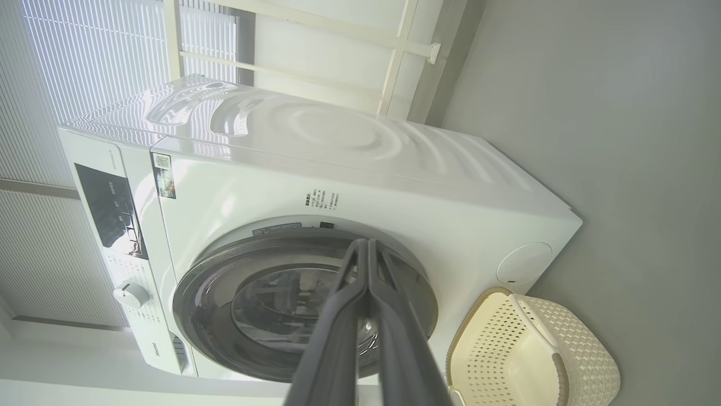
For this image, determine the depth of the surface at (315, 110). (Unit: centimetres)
66
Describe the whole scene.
The view is turned on its side and shows a white front-loading washing machine with a dark round door. A perforated basket sits on the grey floor in front of it, and pale rails and window blinds are behind it. Dark gripper fingers reach in from the edge of the photo.
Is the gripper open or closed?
The gripper looks closed or almost closed, with its fingertips together.
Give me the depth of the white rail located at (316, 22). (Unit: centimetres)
106
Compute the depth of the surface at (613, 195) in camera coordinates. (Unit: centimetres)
45
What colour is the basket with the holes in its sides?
The basket is cream.
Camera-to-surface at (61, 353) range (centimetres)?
183
